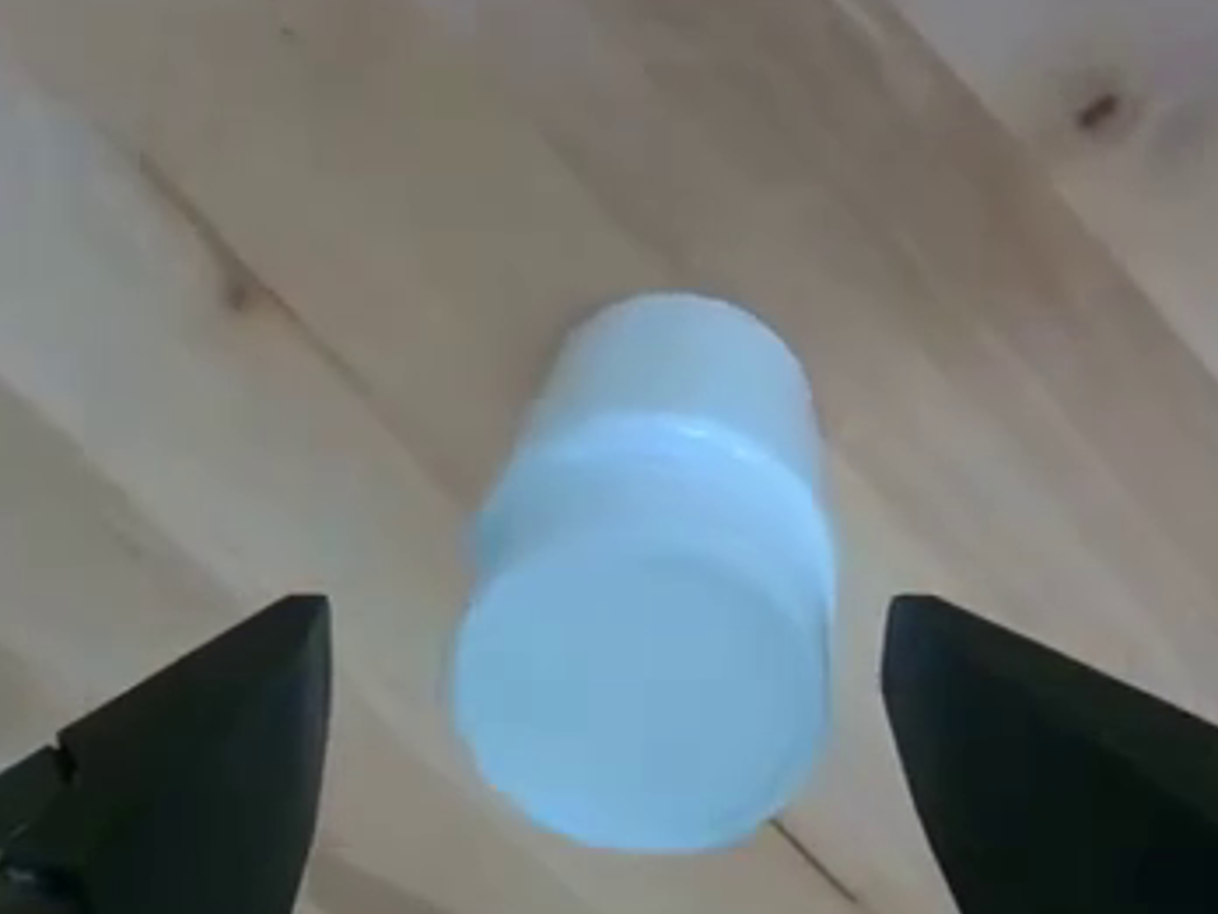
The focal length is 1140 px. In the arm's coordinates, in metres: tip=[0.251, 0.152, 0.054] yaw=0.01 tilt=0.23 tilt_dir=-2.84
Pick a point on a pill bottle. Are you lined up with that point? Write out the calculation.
Pill bottle: pixel (645, 583)
Going straight down, the gripper lands at: (635, 655)
Error right in the picture: about 0.001 m
Error up in the picture: about 0.012 m
Picture right, in the arm's axes = (cos(yaw), sin(yaw)) = (cos(0.01), sin(0.01)) = (1.000, 0.010)
Picture up, in the arm's axes = (-sin(yaw), cos(yaw)) = (-0.010, 1.000)
Move = error right * picture right + error up * picture up = 0.001 * (1.000, 0.010) + 0.012 * (-0.010, 1.000) = (0.001, 0.012) m
Target = tip + move = (0.251, 0.152) + (0.001, 0.012) = (0.252, 0.164) m
Distance to move = sqrt(0.001^2 + 0.012^2) = 0.012 m
Lined up (within 0.02 m)? 0.012 < 0.02, so yes
